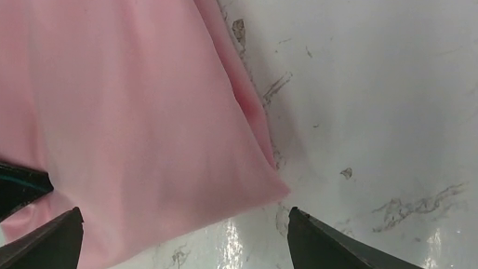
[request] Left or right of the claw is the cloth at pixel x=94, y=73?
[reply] Left
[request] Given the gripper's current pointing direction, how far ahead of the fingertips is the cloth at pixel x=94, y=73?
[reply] Approx. 4.3 inches
